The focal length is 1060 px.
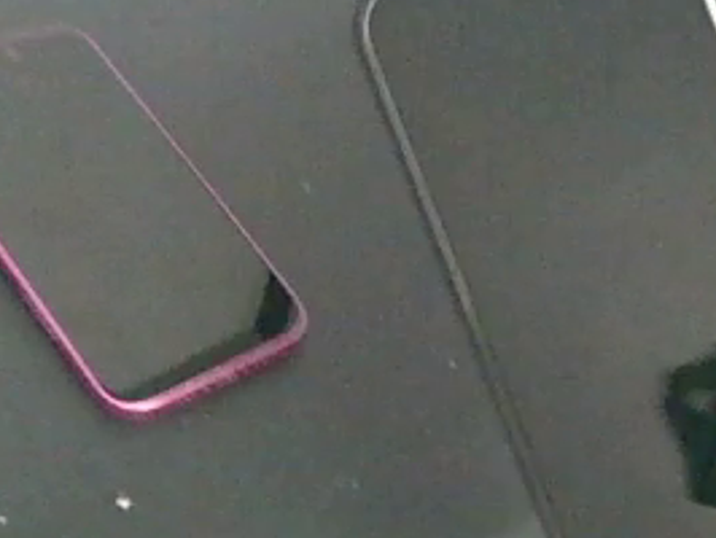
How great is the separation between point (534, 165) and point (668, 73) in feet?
0.110

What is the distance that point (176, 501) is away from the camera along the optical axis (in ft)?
0.947

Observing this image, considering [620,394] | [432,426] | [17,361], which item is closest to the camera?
[620,394]

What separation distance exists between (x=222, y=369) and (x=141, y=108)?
10.7cm

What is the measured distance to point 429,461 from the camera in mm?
318

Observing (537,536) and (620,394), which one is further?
(537,536)

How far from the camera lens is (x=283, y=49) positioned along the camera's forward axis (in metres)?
0.425

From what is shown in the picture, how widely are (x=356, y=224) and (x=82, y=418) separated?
122 millimetres

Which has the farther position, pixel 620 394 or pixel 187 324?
pixel 187 324

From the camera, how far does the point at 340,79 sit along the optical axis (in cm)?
42.2

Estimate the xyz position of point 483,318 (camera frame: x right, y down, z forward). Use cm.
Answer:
(2.8, 1.2, 23.8)

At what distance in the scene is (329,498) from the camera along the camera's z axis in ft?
0.987

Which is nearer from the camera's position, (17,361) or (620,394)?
(620,394)

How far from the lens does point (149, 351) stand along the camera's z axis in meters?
0.311

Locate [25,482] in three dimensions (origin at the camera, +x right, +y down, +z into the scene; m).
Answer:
(-0.089, 0.057, 0.281)

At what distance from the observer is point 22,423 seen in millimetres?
293

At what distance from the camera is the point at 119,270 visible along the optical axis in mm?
327

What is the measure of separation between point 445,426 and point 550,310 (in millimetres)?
105

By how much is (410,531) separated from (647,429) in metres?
0.102

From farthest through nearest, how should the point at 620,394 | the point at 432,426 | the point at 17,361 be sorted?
the point at 432,426, the point at 17,361, the point at 620,394

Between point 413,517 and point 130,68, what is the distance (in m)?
0.196

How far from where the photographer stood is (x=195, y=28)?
41.9 cm

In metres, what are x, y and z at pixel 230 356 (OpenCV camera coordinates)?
(-0.038, 0.027, 0.318)
